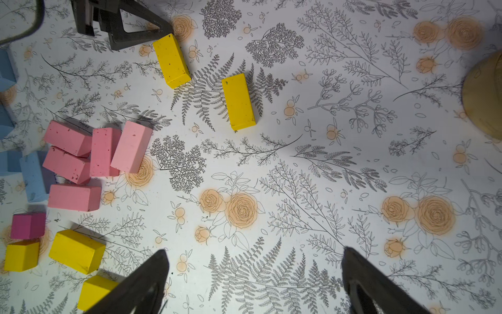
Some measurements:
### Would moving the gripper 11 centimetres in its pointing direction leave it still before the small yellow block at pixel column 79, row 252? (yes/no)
no

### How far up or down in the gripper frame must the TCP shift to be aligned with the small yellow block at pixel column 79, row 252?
11.0 centimetres down

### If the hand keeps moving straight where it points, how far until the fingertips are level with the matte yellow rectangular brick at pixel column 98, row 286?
6.3 centimetres

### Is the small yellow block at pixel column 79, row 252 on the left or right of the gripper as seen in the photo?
left

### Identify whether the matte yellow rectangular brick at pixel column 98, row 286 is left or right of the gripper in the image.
left

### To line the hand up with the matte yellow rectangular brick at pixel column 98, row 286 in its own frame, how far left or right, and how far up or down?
19.1 centimetres to the left, then 13.9 centimetres down

